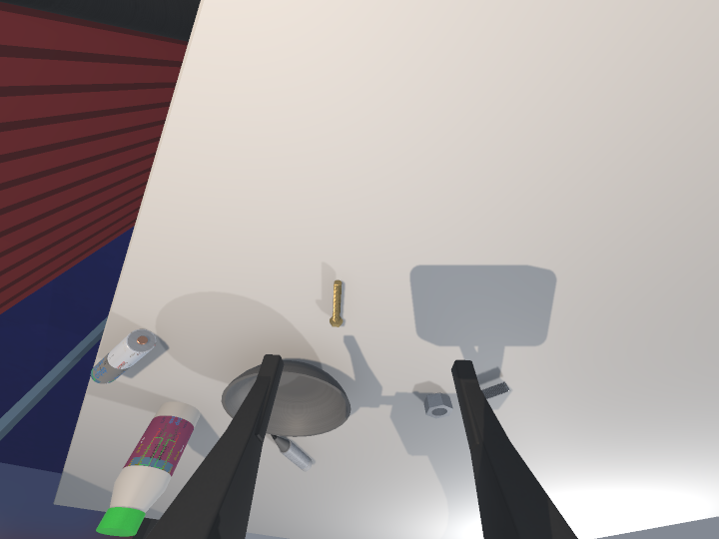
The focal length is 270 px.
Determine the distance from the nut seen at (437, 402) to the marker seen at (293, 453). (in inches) 8
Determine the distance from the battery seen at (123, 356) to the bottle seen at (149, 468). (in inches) 5
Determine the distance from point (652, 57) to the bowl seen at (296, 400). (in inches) 14
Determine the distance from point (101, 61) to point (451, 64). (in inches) 29
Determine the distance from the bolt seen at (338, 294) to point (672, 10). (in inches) 8
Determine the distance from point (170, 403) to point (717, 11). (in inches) 19
